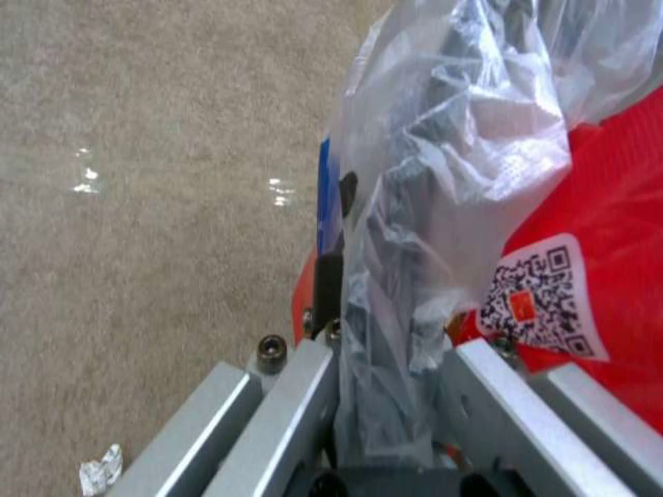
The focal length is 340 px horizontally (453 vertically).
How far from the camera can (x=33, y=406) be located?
0.942 ft

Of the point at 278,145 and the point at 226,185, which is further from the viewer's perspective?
the point at 278,145

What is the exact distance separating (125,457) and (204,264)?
0.516 ft

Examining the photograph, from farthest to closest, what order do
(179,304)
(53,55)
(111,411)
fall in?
(53,55), (179,304), (111,411)

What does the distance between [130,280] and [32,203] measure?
112mm

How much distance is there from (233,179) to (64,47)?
0.776 ft

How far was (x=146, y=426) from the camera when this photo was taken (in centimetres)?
31.2

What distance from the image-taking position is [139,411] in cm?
31.4

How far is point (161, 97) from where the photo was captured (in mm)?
435

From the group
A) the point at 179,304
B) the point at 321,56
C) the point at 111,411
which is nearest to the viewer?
the point at 111,411

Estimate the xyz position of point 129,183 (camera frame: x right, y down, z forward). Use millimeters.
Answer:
(-231, -56, 382)

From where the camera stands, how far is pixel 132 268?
13.89 inches

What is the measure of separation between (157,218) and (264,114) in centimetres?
18.7

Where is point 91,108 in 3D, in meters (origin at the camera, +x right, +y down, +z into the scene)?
(-0.284, -0.124, 0.395)

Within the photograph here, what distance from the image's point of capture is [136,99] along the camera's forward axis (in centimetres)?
42.0

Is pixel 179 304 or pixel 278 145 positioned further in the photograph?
pixel 278 145

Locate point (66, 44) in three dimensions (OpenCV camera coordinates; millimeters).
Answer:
(-327, -189, 412)

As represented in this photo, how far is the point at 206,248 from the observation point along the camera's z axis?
388 millimetres

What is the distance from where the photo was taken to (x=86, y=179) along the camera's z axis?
0.366 m

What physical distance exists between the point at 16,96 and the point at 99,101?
76 mm

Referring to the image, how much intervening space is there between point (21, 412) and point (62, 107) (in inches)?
9.91

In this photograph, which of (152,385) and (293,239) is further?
(293,239)

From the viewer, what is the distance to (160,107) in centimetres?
42.8
